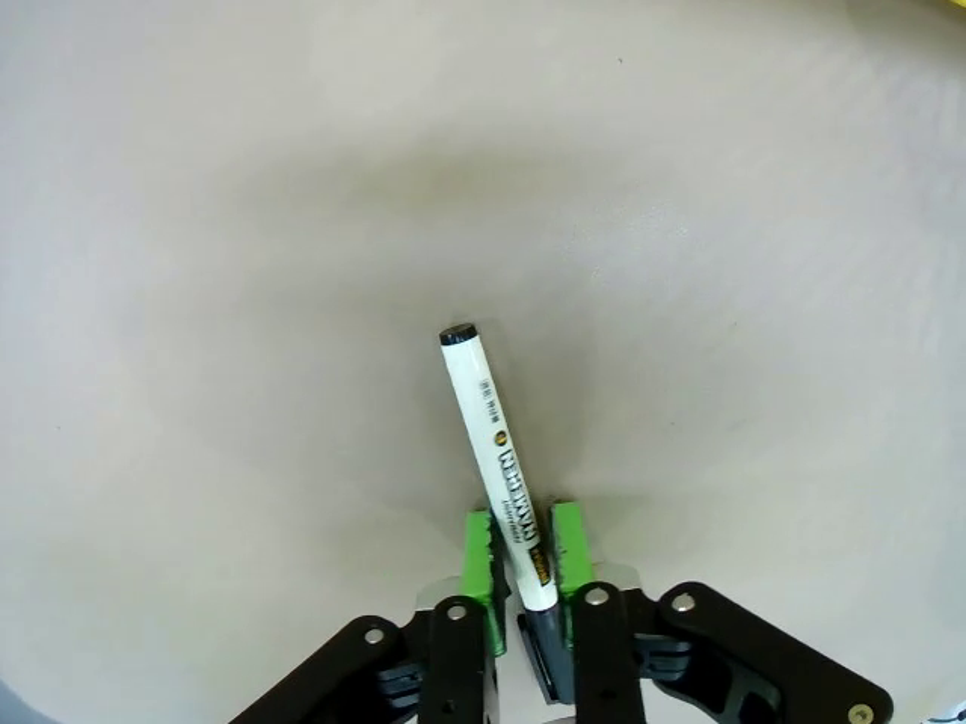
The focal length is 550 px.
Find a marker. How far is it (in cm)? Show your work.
Position in the image: (464, 355)
Edges: (496, 518), (533, 508)
Apparent size = √((533 − 496)² + (518 − 508)²) = 38 px
Real size ≈ 1.0 cm
Depth = focal length × real size ÷ apparent size = 550 × 1.0 ÷ 38 = 14.5 cm
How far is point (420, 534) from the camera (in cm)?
15.7
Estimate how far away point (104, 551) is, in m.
0.168
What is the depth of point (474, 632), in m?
0.093
